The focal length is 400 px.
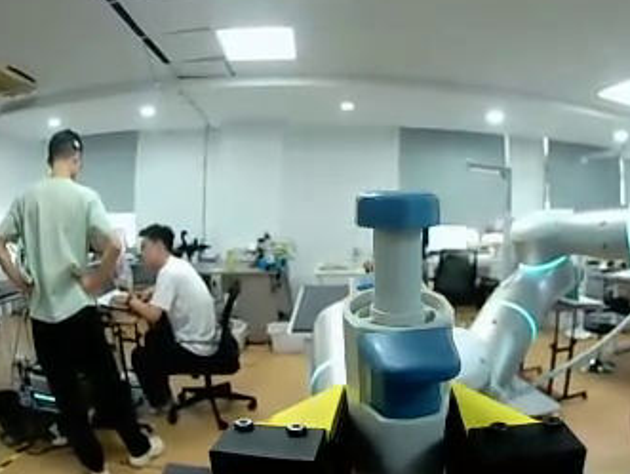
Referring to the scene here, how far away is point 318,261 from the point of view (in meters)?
5.343

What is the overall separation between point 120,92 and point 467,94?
3554 mm

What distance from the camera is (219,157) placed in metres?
5.229

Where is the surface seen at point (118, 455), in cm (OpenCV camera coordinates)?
(-116.5, 119.9, 184.6)

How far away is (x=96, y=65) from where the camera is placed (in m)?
3.022

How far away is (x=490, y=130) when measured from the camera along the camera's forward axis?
531.2 centimetres

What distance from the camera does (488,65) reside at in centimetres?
315.5

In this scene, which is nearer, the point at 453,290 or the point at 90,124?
the point at 453,290

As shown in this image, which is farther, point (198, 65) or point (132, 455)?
point (198, 65)

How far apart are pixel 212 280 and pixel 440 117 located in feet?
10.956

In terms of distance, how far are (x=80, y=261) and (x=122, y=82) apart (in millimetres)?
2737

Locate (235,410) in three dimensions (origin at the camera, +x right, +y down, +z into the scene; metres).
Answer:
(-0.572, 1.142, 2.503)

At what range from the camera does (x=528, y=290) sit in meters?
0.605

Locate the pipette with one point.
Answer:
[406,368]

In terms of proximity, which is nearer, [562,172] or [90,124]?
[90,124]

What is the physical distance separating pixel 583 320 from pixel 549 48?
267.2 cm

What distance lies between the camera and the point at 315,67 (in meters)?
3.512

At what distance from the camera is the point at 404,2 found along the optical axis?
2.241m
